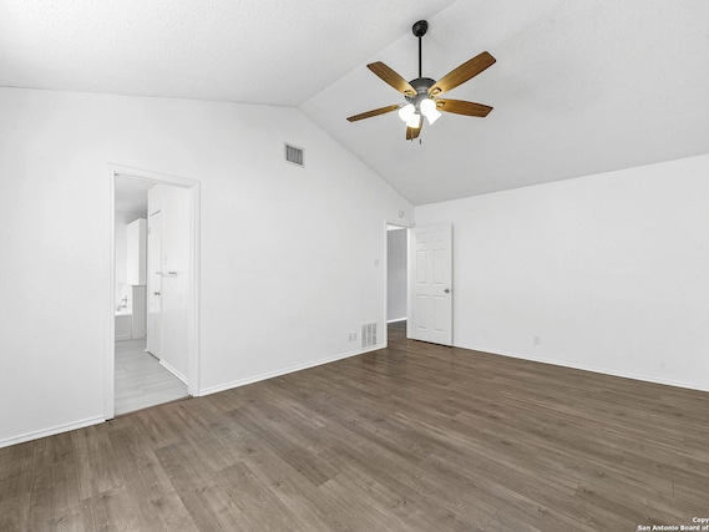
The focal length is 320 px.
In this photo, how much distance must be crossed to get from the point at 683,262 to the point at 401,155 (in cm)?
351

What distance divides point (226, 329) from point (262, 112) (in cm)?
257

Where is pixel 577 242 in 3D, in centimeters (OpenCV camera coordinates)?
(296, -32, 436)

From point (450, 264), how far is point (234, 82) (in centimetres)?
411

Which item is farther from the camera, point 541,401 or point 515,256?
point 515,256

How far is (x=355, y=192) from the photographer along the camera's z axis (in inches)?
197

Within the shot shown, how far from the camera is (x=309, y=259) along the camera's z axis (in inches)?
170

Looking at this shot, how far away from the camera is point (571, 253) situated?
4402 millimetres

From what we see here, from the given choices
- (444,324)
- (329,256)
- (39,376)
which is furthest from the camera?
(444,324)

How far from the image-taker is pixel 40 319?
2.43 metres

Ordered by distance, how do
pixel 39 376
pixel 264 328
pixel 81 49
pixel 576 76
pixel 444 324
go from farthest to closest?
pixel 444 324, pixel 264 328, pixel 576 76, pixel 39 376, pixel 81 49

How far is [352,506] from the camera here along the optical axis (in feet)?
5.80

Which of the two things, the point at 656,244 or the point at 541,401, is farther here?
the point at 656,244

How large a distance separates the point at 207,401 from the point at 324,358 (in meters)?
1.68

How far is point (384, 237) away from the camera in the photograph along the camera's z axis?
17.8 ft

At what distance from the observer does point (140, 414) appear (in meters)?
2.85

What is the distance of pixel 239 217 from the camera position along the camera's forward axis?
11.9 ft

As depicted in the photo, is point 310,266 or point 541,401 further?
point 310,266

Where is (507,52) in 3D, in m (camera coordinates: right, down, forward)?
(1.33, -1.86, 2.84)

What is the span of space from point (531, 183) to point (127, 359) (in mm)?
6268

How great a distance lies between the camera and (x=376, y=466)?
83.7 inches

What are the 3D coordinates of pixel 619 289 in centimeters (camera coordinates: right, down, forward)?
(326, 29, 405)

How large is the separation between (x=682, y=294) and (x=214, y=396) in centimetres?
518
